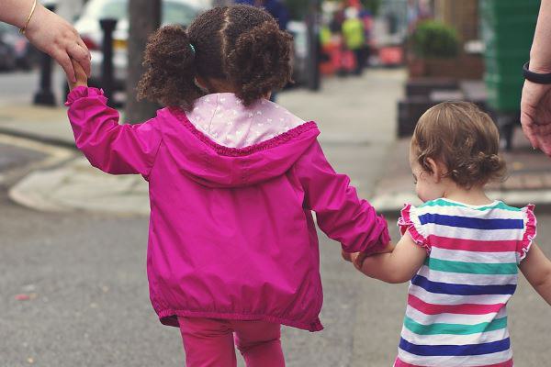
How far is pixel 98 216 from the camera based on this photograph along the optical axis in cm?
784

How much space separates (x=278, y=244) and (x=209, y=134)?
355 millimetres

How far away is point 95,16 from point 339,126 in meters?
4.21

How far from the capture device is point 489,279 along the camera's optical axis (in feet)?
9.33

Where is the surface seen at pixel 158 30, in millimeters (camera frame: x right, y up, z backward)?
(-326, 426, -3021)

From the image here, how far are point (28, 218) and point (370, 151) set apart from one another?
14.7 ft

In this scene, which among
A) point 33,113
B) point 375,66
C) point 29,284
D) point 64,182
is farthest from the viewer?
point 375,66

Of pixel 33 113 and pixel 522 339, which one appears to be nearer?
pixel 522 339

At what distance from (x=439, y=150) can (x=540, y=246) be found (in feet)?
12.5

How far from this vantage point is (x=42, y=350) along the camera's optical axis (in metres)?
4.57

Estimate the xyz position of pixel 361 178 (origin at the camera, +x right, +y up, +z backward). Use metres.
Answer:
(0.72, 0.04, -9.16)

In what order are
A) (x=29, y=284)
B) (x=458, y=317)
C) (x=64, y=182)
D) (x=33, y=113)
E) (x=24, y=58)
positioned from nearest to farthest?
(x=458, y=317) < (x=29, y=284) < (x=64, y=182) < (x=33, y=113) < (x=24, y=58)

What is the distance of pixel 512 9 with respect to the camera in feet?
32.6

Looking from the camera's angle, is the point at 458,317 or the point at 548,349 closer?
the point at 458,317

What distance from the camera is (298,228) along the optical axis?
290 centimetres

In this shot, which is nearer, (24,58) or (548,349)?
(548,349)

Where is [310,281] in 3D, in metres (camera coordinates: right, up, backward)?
(0.10, -0.27, -2.95)

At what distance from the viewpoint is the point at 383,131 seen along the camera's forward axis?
13.5m

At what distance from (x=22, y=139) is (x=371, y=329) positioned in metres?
7.85

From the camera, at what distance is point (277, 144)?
9.54 ft

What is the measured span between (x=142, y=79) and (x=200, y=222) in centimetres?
50

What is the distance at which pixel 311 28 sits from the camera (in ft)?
73.2

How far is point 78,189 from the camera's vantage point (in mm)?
8734
